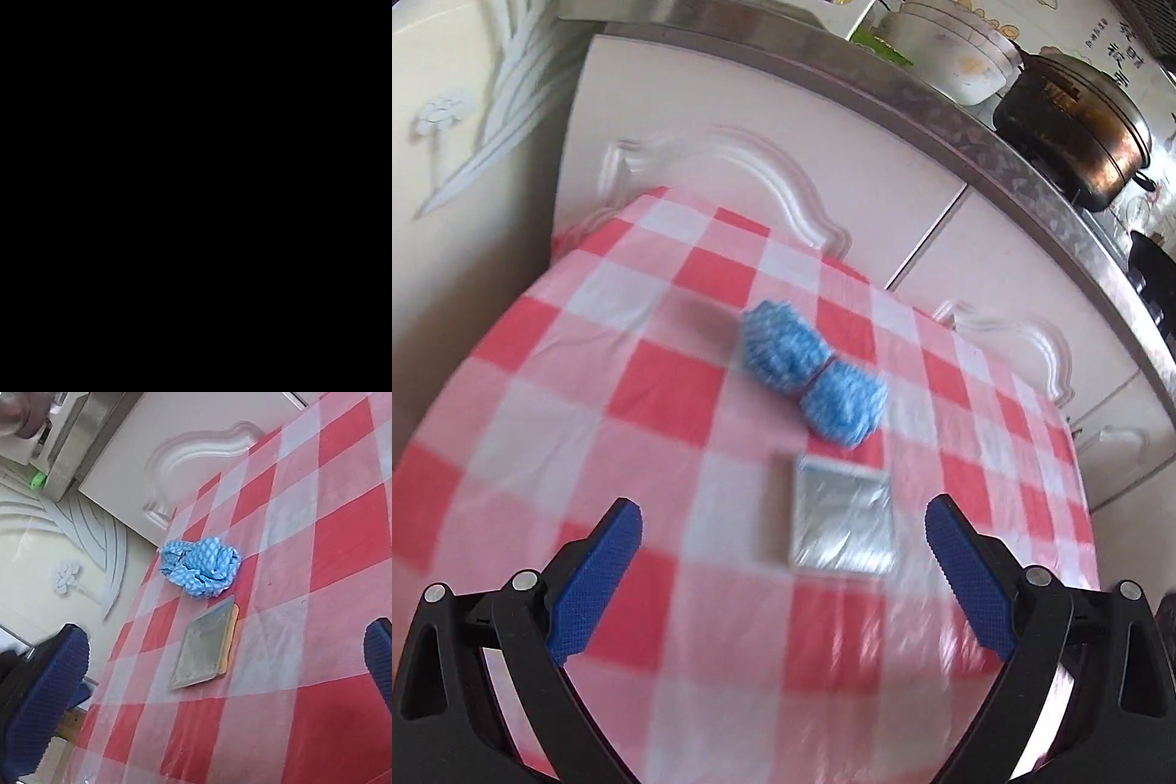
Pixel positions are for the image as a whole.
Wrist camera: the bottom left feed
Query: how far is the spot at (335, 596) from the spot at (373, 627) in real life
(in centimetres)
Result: Best guess: 7.8 centimetres.
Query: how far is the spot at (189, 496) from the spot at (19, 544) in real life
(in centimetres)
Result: Best guess: 34.3 centimetres.
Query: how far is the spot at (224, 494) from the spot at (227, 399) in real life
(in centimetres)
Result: Best guess: 11.2 centimetres.
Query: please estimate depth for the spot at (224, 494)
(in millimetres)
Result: Close to 410 millimetres.
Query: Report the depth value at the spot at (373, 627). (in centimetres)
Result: Approximately 10.6 centimetres.
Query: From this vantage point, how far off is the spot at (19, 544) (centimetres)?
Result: 62.8 centimetres from the camera.
